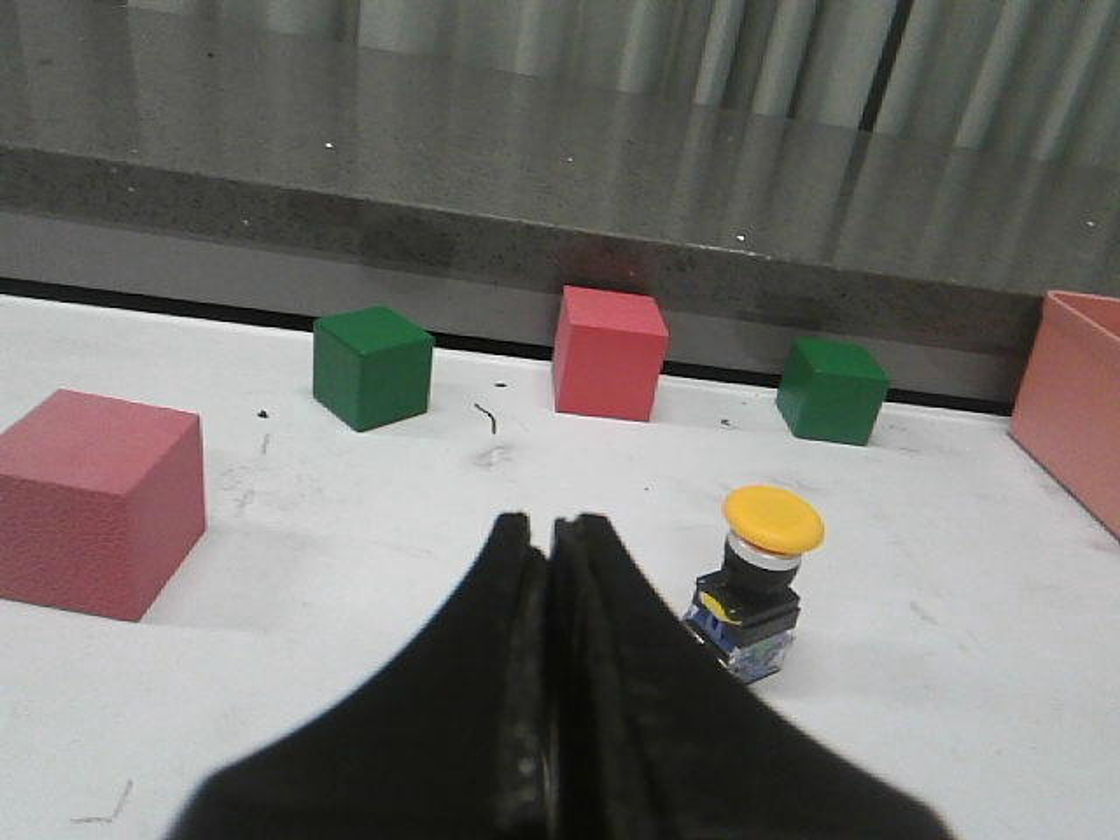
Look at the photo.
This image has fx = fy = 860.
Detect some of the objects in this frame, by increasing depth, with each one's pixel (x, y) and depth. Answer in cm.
red block: [102, 499], 30.2 cm
black bottle with yellow cap: [746, 611], 33.3 cm
green block: [373, 366], 45.7 cm
red block: [609, 347], 50.6 cm
green block: [828, 391], 53.2 cm

